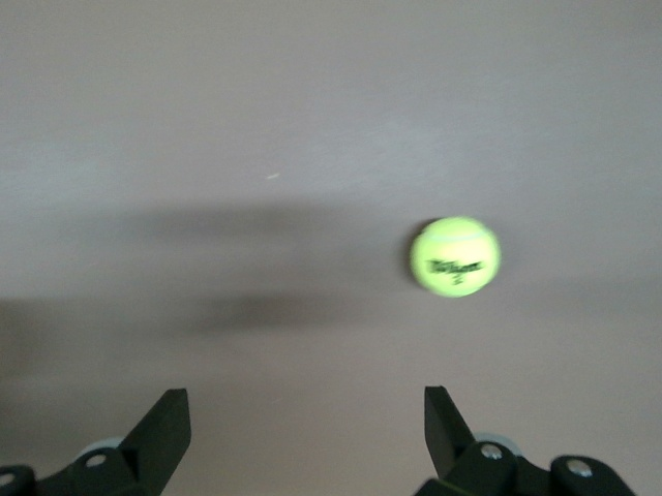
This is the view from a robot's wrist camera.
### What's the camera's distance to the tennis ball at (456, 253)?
12.4in

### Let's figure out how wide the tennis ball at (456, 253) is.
2.8in

